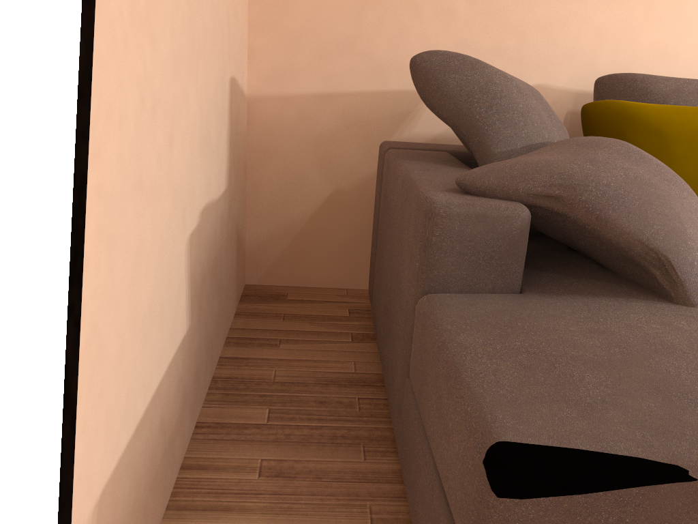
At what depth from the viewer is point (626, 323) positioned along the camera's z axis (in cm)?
123

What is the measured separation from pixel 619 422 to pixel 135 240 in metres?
0.88

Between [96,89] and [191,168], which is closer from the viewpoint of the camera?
[96,89]

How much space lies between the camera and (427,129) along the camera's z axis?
2.77 m

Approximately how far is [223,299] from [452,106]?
3.52 ft

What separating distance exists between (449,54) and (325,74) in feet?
2.87

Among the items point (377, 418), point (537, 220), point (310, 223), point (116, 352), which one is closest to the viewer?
point (116, 352)

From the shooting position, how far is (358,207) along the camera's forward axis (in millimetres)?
2869

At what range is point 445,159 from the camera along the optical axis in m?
2.10

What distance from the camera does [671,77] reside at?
248 cm

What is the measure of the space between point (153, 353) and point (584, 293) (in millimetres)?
990

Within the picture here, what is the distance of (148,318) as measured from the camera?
1.23 m

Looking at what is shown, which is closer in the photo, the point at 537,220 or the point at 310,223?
the point at 537,220

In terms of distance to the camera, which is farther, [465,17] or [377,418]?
[465,17]

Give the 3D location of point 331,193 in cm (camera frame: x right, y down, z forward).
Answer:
(-8, -32, 284)

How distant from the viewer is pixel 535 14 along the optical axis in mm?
2637

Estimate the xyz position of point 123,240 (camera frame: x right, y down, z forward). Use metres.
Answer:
(-0.39, -0.04, 1.04)

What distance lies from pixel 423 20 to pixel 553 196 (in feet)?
4.92

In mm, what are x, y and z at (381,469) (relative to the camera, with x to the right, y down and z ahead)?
(89, 568, 1655)

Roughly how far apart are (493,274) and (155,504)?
94cm

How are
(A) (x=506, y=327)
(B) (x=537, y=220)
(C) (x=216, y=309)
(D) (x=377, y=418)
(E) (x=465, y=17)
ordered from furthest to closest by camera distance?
(E) (x=465, y=17)
(C) (x=216, y=309)
(D) (x=377, y=418)
(B) (x=537, y=220)
(A) (x=506, y=327)

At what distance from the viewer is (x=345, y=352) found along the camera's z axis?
232cm

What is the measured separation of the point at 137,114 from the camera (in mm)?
1090
